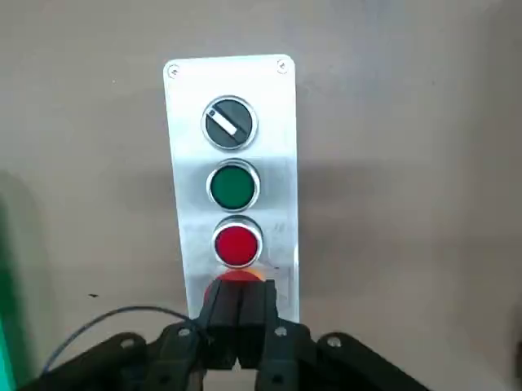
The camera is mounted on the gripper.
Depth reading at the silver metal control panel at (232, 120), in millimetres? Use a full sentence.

Relative to the camera, the silver metal control panel at (232, 120) sits at a depth of 161 mm.

